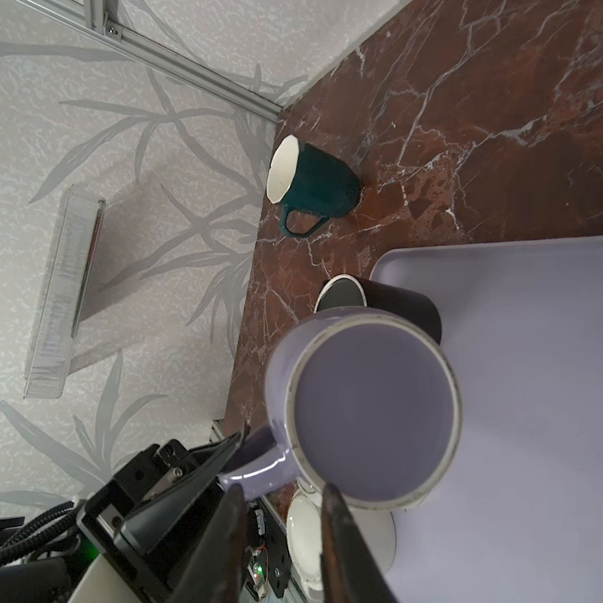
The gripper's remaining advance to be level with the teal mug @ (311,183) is 0.388 m.
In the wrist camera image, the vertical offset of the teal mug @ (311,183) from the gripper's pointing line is 0.024 m up.
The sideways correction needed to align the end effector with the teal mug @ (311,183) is 0.038 m to the right.
